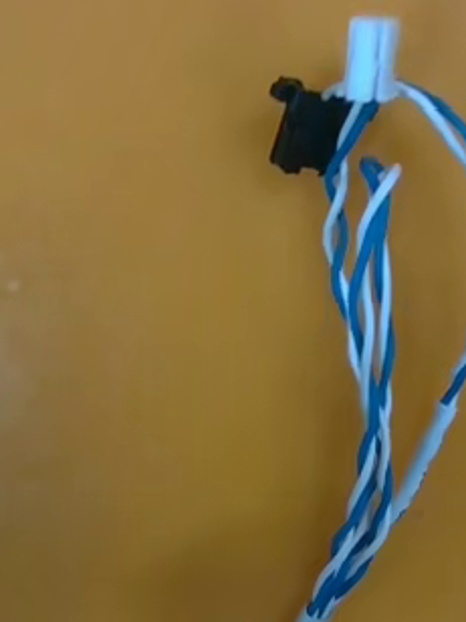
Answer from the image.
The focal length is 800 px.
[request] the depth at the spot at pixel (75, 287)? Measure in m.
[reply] 0.108 m
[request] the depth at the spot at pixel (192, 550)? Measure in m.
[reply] 0.117 m
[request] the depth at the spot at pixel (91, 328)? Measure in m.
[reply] 0.110 m
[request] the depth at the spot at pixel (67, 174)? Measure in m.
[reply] 0.105 m
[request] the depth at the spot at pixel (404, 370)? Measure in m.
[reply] 0.109 m
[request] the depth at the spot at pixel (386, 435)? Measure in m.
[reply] 0.109 m
